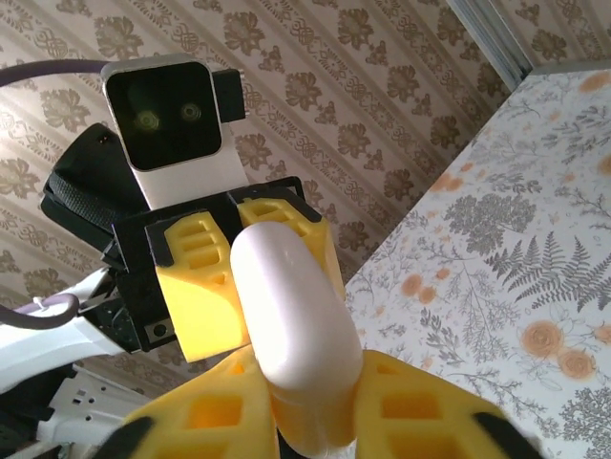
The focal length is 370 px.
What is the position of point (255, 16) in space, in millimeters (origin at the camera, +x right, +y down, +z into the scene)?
(-88, -353, 615)

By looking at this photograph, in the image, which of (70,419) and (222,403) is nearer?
(222,403)

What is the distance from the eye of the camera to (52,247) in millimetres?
652

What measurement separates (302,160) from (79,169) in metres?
0.50

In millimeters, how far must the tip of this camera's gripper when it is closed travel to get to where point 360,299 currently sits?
588

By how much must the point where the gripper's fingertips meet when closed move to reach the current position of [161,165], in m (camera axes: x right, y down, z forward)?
(-0.066, -0.063, 0.070)

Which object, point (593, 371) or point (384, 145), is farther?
point (384, 145)

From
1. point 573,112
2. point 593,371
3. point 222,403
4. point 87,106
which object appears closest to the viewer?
point 222,403

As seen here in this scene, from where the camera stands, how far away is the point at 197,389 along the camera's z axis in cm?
7.1

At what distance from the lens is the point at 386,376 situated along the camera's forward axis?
7.6cm

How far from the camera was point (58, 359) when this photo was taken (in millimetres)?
325

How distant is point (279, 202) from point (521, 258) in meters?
0.42

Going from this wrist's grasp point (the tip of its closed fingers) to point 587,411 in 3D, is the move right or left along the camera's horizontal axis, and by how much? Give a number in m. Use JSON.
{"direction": "right", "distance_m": 0.246}

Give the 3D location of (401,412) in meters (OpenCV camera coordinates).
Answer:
(0.018, 0.035, 0.071)

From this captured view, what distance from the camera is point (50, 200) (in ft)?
0.78

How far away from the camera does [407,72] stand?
2.314ft

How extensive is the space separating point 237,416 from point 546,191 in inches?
21.61

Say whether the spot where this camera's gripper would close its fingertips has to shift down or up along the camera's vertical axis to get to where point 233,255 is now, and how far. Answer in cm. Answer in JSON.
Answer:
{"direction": "up", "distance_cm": 2.8}

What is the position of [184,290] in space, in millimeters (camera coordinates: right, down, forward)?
(-38, 19, 114)

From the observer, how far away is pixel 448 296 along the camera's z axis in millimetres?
520

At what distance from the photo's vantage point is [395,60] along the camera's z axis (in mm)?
693

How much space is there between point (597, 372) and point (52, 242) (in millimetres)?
787

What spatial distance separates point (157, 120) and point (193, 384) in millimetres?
117

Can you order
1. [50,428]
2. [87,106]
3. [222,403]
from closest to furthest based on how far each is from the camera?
[222,403] → [50,428] → [87,106]

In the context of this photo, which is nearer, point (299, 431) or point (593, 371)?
point (299, 431)

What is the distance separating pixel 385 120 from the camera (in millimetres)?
725

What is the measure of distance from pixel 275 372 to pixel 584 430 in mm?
378
